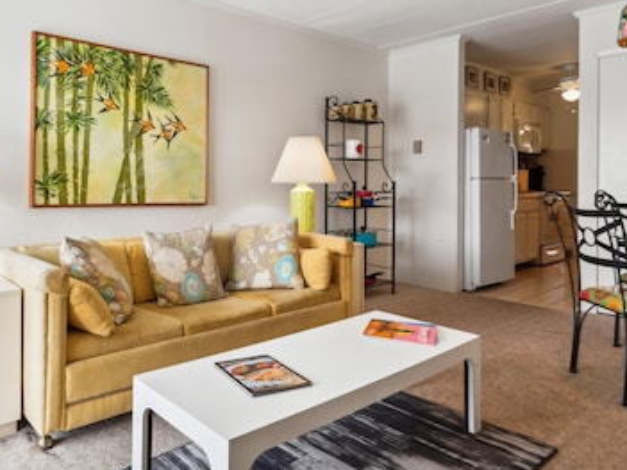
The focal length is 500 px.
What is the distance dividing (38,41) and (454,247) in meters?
4.07

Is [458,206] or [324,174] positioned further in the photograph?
[458,206]

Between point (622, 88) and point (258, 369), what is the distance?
13.3 feet

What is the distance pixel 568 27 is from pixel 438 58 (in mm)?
1075

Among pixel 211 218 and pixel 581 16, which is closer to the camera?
pixel 211 218

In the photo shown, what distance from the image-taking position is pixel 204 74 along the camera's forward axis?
11.7 feet

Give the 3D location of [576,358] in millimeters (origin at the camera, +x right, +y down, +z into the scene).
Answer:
(1360, 646, 3079)

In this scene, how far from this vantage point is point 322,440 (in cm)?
216

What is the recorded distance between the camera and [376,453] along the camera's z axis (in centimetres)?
210

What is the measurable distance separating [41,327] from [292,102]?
10.2 ft

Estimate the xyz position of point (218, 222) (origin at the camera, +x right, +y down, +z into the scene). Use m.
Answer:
(-0.76, -0.10, 3.84)

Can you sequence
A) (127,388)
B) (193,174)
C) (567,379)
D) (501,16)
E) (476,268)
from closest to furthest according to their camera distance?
(127,388)
(567,379)
(193,174)
(501,16)
(476,268)

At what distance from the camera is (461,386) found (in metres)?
2.79

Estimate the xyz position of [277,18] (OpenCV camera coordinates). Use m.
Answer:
(-0.31, -1.81, 4.06)

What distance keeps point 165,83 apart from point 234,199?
1088 millimetres

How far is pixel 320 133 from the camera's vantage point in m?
4.69

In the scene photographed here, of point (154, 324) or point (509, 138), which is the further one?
point (509, 138)

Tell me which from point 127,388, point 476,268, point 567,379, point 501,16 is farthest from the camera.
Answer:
point 476,268

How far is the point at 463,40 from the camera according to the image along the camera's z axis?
16.4 feet

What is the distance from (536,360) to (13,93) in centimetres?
346

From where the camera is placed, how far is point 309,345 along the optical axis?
2.08 meters

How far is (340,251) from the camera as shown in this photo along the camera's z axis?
3.28 metres

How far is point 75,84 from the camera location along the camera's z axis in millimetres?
2830
